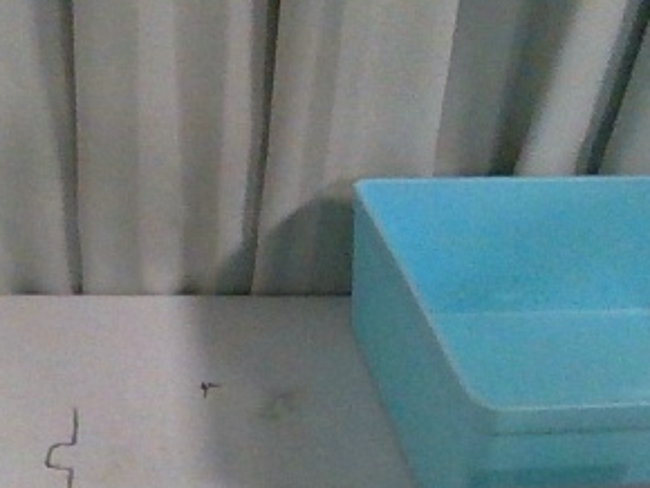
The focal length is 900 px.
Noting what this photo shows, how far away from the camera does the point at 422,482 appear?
0.47 metres

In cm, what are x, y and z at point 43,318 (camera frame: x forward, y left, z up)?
(58.2, 18.9, -5.0)

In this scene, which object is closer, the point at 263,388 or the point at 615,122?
the point at 263,388

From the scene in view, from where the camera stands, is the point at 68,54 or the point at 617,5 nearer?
the point at 68,54

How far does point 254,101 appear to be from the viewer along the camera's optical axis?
556mm

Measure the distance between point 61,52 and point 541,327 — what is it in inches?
14.24

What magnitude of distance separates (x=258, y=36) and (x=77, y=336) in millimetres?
221

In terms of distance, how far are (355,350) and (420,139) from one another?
0.14 metres

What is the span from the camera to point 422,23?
545 millimetres

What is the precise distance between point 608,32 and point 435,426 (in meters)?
0.28

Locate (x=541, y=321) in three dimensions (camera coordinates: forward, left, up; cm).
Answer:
(63.8, -14.5, -5.4)

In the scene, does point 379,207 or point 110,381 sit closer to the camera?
point 110,381

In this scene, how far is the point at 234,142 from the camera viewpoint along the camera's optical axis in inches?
22.35

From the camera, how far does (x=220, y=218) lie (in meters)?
0.60

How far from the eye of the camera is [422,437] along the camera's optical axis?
465 millimetres

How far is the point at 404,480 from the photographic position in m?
0.48

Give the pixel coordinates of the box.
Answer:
(494, 345)

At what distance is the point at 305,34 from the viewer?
1.729 ft
